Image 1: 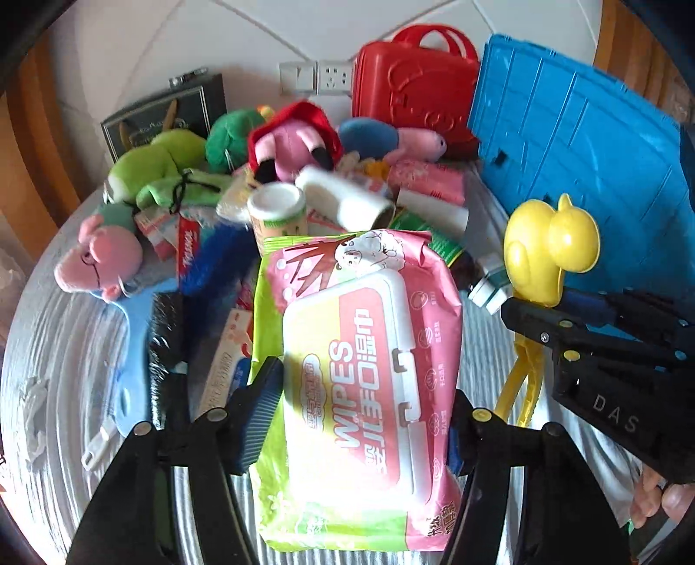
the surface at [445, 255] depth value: 26 centimetres.
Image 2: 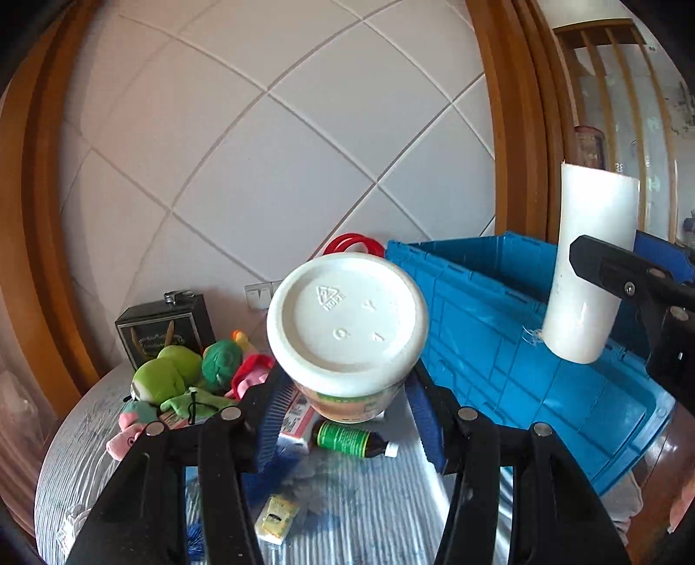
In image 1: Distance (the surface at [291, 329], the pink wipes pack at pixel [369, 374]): 4 centimetres.
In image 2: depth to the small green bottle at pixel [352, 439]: 39 centimetres.
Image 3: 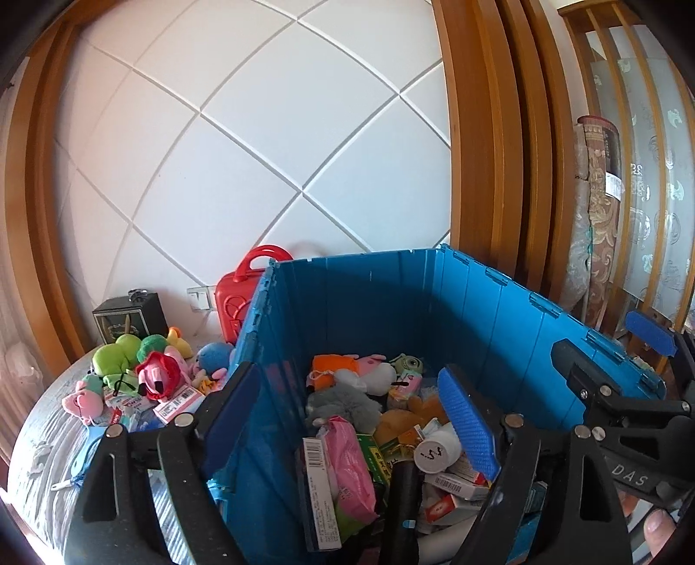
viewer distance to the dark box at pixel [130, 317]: 65 centimetres.
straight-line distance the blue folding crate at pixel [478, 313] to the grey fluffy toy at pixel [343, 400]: 28 centimetres.
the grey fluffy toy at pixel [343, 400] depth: 38 centimetres.
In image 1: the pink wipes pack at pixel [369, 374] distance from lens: 9 centimetres.
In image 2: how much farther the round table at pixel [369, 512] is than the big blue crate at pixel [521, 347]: 6 centimetres.
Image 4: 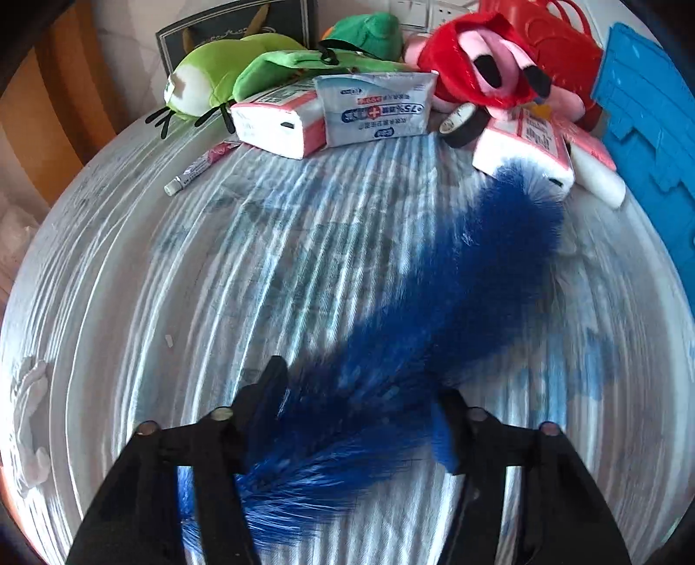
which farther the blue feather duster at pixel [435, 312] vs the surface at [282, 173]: The surface at [282, 173].
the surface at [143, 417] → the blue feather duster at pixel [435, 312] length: 17 centimetres.
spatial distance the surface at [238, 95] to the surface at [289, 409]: 25 centimetres.
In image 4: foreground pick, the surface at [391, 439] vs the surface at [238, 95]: The surface at [391, 439].
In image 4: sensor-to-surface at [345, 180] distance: 19 centimetres.
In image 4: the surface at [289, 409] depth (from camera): 11 centimetres.
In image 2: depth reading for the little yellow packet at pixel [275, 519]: 27 centimetres.
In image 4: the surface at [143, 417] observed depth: 11 centimetres.
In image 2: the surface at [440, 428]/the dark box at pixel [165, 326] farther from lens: The dark box at pixel [165, 326].
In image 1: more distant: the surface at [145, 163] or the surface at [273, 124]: The surface at [145, 163].
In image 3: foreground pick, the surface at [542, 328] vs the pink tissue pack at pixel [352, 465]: The pink tissue pack at pixel [352, 465].
